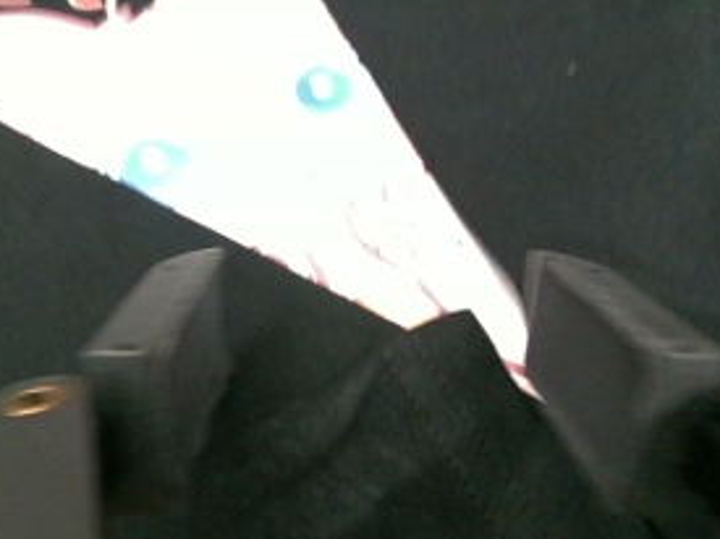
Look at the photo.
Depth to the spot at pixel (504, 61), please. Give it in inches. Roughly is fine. 6 inches.
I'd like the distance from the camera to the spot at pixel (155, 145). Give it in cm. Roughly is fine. 13 centimetres.
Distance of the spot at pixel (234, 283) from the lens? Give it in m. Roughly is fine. 0.12 metres.
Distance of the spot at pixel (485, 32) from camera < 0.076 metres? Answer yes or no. No.
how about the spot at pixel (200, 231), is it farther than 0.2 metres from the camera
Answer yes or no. No.
